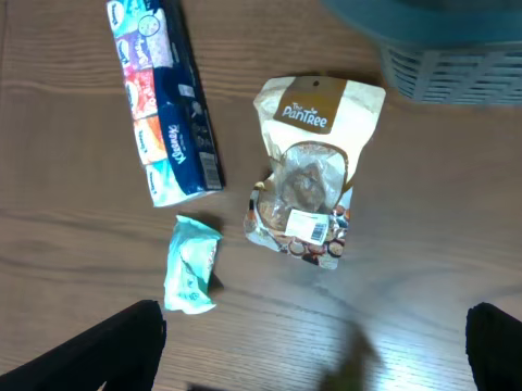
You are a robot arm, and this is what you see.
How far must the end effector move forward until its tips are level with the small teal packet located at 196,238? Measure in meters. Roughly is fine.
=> Around 0.29 meters
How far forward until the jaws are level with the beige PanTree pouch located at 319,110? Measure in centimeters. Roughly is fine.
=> Around 32 centimeters
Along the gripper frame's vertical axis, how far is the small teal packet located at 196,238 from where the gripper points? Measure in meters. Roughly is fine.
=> Down: 0.16 meters
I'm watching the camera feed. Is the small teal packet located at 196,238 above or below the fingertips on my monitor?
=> Above
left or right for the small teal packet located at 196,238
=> Left
